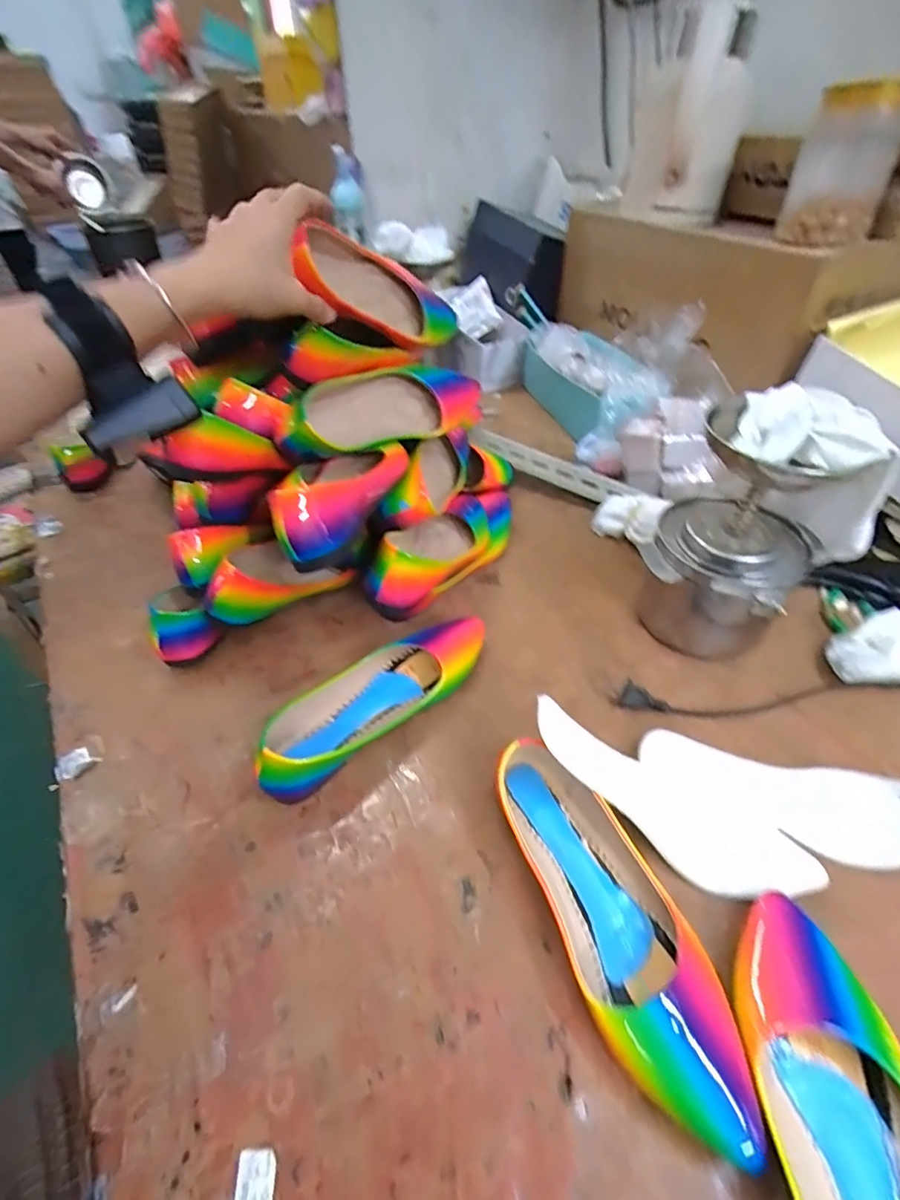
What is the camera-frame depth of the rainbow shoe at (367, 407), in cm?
54.2
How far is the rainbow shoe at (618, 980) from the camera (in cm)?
35.1
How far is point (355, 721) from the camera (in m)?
0.455
